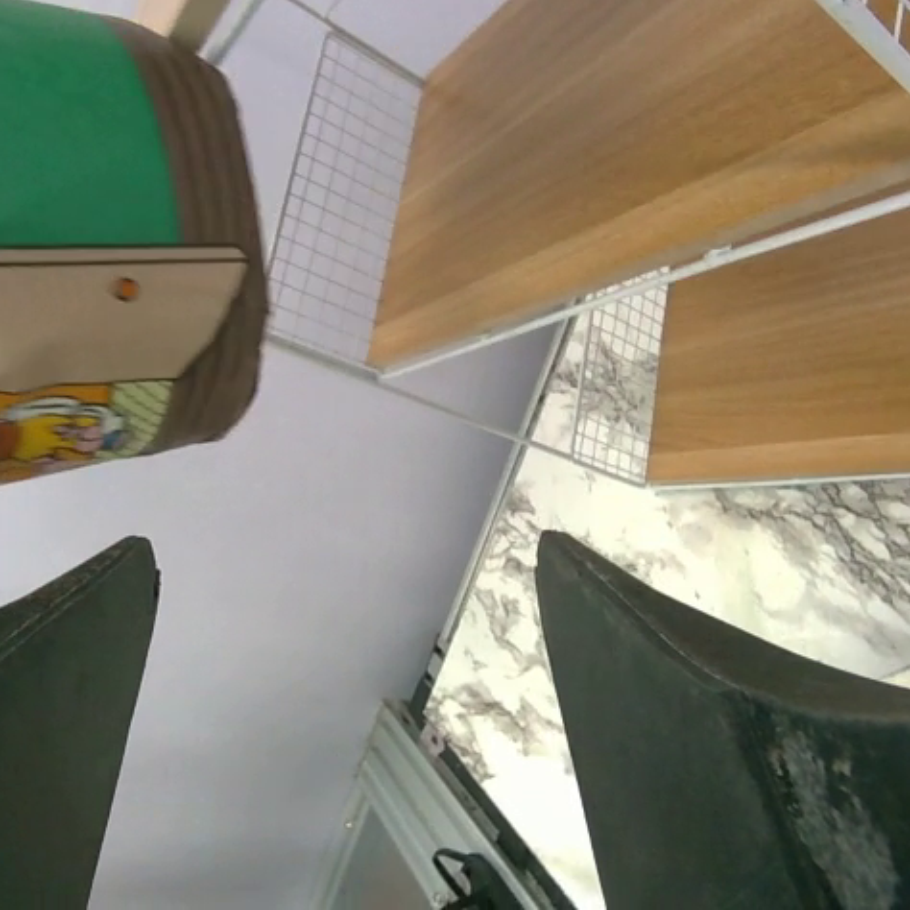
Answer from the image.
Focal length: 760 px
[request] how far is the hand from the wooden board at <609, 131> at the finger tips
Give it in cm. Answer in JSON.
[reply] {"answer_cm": 22.3}
